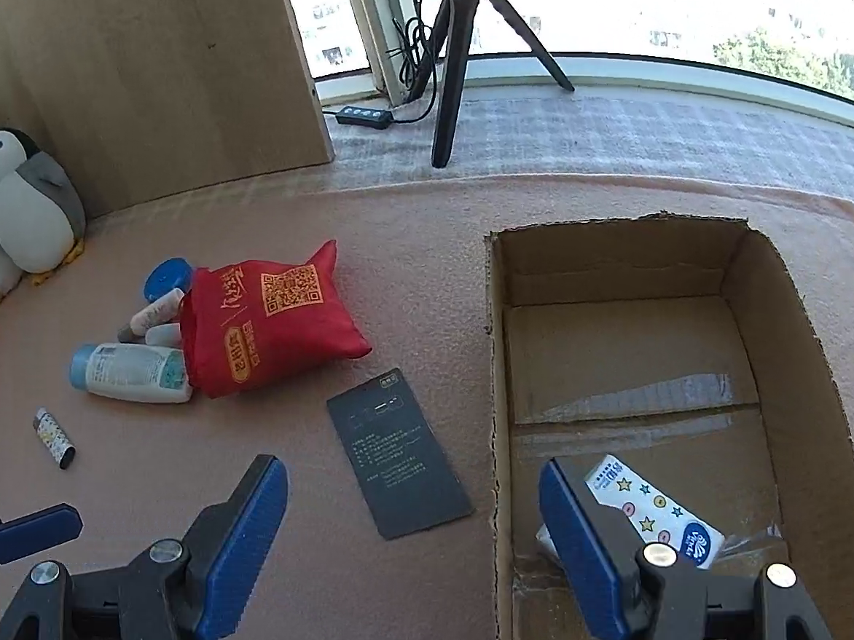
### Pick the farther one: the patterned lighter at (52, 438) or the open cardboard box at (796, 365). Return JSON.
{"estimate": "patterned lighter"}

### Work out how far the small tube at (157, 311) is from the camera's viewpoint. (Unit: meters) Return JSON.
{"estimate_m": 0.330}

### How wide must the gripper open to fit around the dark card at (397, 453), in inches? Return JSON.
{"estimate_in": 2.0}

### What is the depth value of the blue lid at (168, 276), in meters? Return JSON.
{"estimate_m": 0.357}

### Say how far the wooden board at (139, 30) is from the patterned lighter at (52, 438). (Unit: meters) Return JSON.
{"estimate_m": 0.400}

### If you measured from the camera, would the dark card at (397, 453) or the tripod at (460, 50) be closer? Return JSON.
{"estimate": "dark card"}

